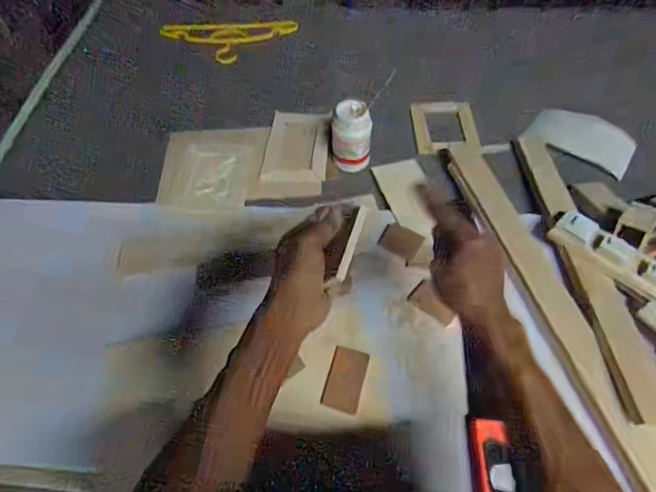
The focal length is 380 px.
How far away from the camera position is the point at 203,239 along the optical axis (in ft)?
2.296

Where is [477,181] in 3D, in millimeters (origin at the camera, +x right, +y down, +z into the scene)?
(287, -124, 738)

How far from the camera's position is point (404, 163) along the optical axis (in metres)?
0.817

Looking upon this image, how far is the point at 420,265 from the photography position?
26.14 inches

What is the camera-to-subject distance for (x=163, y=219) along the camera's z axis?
25.38 inches

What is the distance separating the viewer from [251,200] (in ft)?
2.459

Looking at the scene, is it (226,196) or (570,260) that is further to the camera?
(226,196)

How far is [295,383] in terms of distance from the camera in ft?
1.804

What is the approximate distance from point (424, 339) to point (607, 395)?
24.8 cm

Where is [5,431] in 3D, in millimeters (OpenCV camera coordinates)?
(-404, 232, 479)

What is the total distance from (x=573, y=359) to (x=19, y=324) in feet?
2.458

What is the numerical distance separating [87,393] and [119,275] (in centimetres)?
17.9

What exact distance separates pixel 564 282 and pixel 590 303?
0.158 ft

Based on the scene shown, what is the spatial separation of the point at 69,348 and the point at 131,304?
0.104 m

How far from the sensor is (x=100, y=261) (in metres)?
0.570

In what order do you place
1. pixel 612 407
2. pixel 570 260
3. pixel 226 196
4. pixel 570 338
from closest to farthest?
pixel 612 407 → pixel 570 338 → pixel 570 260 → pixel 226 196

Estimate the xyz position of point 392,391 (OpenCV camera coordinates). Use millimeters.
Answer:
(95, 214, 563)

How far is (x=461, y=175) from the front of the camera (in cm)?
76.2

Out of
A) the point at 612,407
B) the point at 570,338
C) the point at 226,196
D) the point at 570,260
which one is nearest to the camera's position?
the point at 612,407

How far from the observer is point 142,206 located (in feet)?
2.006

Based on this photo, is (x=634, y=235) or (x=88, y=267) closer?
(x=88, y=267)

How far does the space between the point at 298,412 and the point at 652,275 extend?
580mm

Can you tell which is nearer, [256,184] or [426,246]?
[426,246]
